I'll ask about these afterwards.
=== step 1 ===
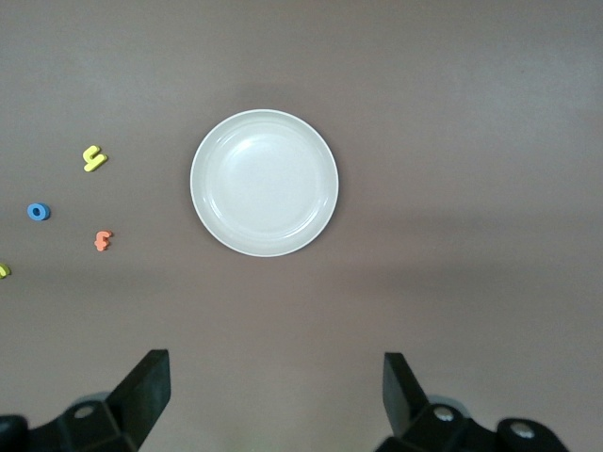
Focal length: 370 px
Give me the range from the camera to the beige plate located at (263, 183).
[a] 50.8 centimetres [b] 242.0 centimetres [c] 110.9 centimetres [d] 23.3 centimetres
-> [a]
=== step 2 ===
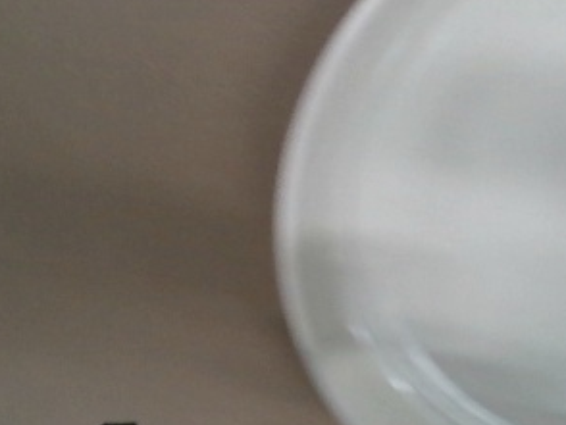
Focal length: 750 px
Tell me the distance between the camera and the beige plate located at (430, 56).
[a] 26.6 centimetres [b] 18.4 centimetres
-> [b]
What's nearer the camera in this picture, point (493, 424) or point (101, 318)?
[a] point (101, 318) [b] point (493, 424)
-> [b]
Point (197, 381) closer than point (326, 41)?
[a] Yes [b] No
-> [b]
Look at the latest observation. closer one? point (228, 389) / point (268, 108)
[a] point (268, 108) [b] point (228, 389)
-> [a]
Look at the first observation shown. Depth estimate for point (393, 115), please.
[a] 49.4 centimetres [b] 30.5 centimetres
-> [a]
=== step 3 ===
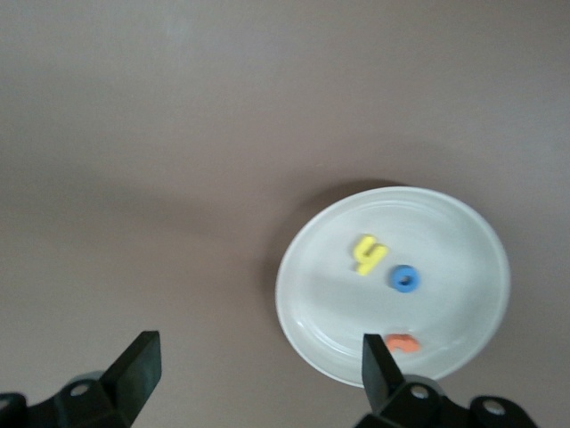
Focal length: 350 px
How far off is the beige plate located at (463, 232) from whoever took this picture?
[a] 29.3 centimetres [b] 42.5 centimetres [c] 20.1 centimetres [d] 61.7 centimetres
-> [a]
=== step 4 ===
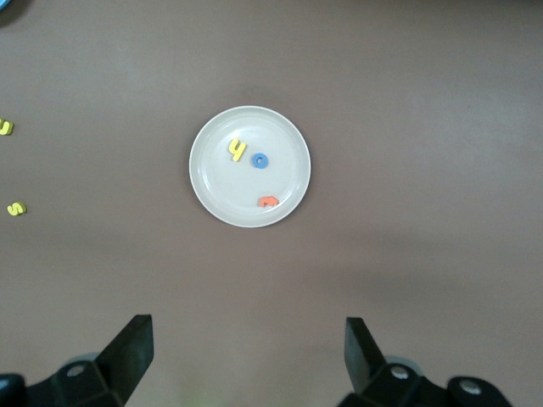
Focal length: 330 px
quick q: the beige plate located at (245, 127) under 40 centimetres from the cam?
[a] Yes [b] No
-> [b]
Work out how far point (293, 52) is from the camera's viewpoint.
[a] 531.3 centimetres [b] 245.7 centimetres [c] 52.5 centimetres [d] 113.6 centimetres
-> [c]
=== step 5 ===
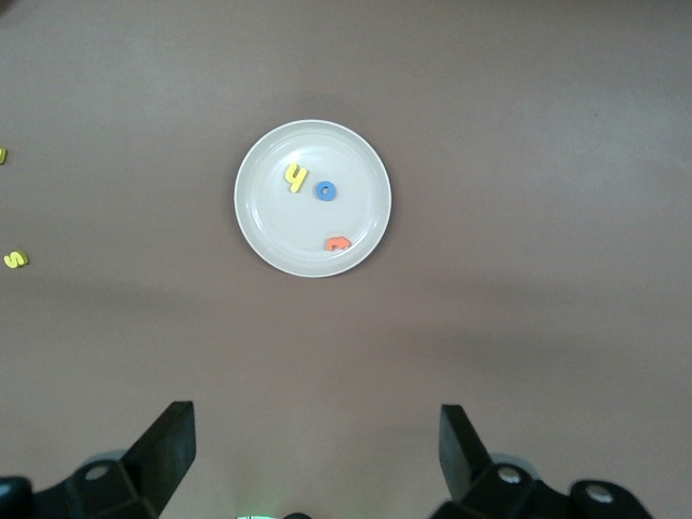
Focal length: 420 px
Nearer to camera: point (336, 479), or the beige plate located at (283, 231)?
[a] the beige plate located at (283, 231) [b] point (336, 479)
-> [a]
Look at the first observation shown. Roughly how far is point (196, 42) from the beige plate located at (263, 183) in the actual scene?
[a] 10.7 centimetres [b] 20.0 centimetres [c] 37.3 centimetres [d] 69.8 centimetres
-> [b]
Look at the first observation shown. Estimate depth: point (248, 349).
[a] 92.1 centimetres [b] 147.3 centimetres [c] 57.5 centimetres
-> [c]
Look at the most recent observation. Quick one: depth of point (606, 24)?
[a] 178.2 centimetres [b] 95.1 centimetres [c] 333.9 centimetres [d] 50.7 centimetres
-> [d]
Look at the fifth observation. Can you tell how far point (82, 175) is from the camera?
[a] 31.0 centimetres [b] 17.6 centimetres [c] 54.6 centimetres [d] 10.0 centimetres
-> [c]
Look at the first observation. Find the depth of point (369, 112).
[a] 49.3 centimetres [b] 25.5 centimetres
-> [a]
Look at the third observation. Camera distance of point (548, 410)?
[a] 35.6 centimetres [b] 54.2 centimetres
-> [a]
